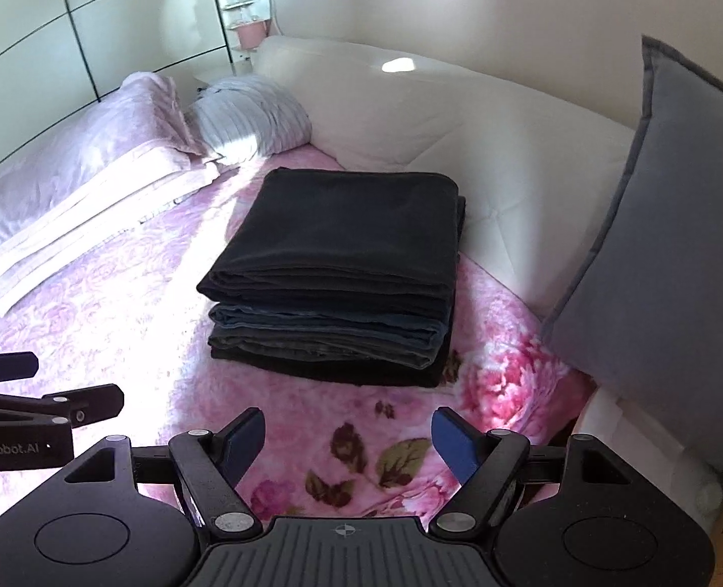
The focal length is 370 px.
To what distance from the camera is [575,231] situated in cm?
41.6

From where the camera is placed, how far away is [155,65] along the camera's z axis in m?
1.70

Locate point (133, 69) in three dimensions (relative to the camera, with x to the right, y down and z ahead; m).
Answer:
(-1.309, -1.373, 1.640)

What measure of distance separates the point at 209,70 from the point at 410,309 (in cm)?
225.7

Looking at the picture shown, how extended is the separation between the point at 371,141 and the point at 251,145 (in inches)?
14.23

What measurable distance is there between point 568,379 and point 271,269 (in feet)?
1.45

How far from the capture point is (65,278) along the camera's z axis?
29.41 inches

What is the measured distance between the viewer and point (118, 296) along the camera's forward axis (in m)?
0.67

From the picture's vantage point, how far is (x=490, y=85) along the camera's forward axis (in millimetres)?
517

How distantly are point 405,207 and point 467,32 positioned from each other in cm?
49.2

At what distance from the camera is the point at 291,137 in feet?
3.06

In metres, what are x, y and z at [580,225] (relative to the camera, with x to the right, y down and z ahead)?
(0.272, -0.090, 0.409)

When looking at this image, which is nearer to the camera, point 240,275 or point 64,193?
point 240,275

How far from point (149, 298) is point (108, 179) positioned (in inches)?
12.32

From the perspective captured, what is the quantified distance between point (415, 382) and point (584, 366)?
219mm

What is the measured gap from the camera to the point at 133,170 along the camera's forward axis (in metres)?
0.69

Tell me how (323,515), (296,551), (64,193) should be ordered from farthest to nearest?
(64,193), (323,515), (296,551)

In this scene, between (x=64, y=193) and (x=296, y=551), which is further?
(x=64, y=193)

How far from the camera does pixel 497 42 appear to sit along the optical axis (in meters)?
0.56

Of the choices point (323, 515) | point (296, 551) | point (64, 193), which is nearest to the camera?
point (296, 551)

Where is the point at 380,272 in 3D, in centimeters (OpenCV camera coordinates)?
(2.0, -2.1, 38.2)

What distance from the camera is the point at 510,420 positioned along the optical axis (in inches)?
16.95

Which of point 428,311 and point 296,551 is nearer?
point 296,551
